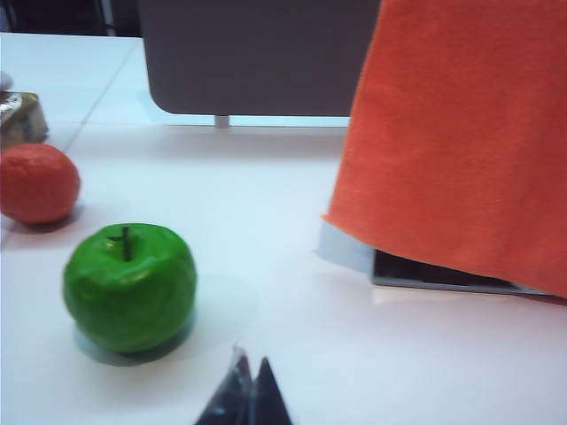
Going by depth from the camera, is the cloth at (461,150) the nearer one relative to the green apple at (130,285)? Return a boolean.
false

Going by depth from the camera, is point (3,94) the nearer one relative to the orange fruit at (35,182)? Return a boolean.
false

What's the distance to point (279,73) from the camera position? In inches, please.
I'd estimate 23.5in.

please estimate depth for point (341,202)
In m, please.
It's about 0.319m away.

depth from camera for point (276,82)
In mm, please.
About 603mm from the camera.

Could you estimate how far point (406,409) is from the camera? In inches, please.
Looks like 9.6in.

